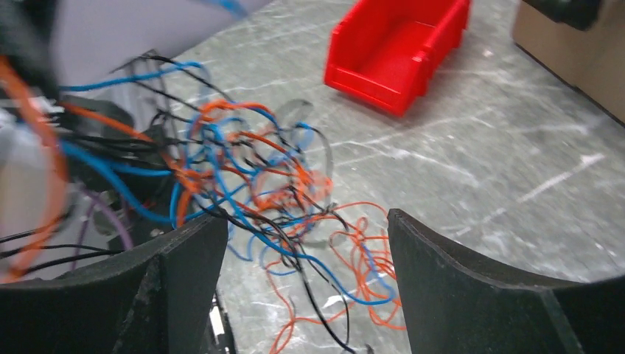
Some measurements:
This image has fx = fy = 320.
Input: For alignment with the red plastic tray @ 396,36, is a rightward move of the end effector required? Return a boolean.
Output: True
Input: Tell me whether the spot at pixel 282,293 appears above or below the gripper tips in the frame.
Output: Below.
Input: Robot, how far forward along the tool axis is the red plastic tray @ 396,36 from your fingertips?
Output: About 37.2 centimetres.
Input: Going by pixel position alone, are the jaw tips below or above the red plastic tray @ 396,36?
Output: Below.
